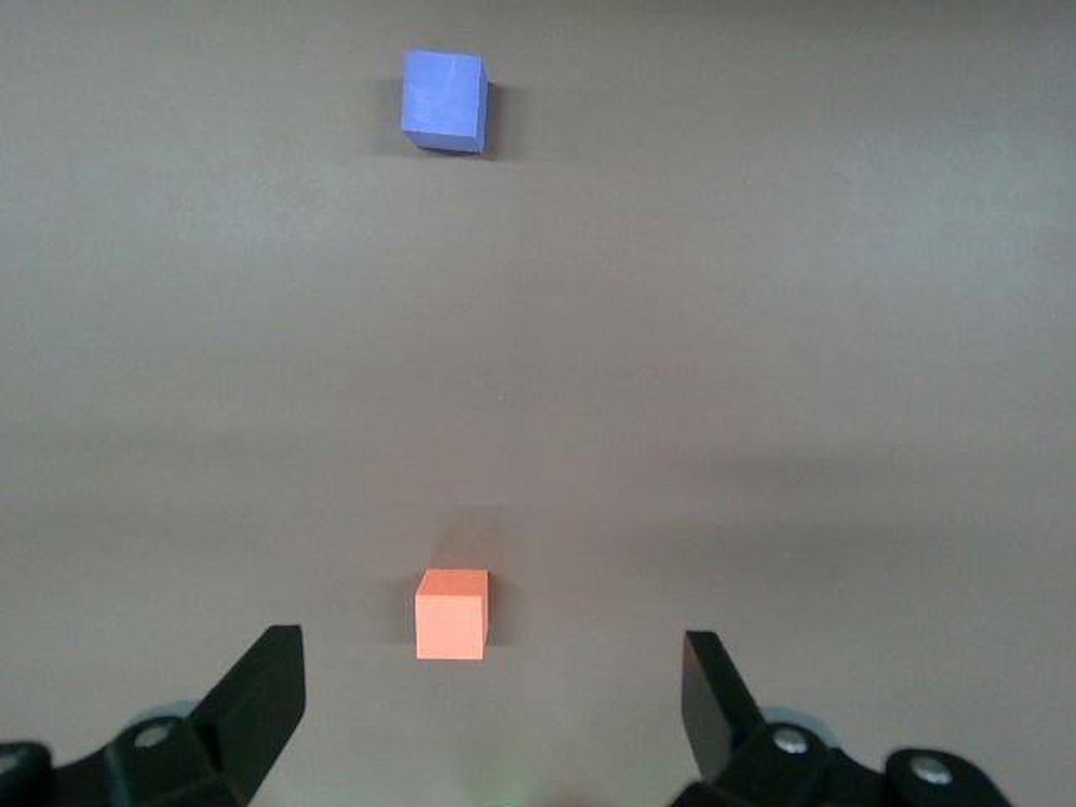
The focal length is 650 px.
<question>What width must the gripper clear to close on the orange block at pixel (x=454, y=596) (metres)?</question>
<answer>0.064 m</answer>
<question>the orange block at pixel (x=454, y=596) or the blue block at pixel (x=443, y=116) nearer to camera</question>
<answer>the blue block</answer>
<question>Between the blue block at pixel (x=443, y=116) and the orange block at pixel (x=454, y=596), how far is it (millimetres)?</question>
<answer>405 mm</answer>
